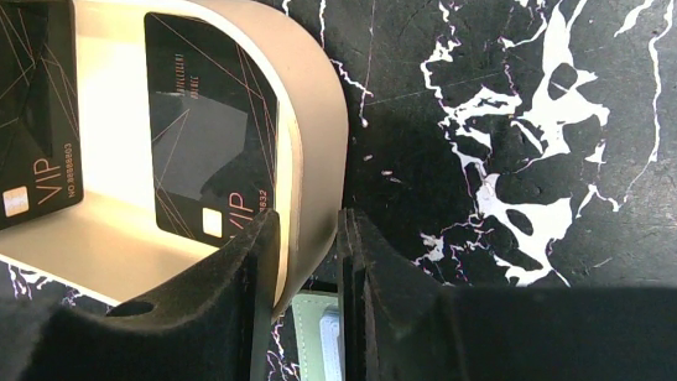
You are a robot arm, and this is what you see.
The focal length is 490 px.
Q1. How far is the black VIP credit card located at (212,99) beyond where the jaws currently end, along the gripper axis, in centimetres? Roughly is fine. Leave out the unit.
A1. 4

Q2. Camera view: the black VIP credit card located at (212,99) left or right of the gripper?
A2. left

